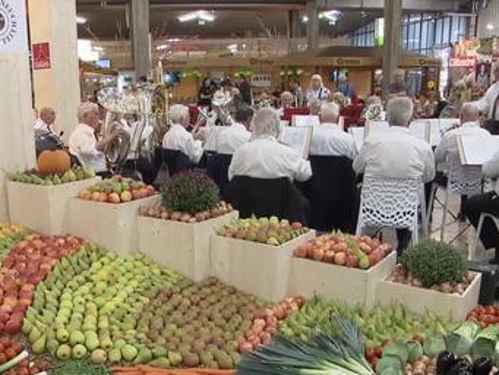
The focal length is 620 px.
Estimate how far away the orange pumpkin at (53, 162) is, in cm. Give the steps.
Opposite edges: (36, 162), (71, 162)
Physical size ≈ 26.4 cm
Size in pixels = 71 - 36 = 35 px
Distance = focal length × physical size / size in pixels = 620 × 26.4 / 35 = 467.7 cm
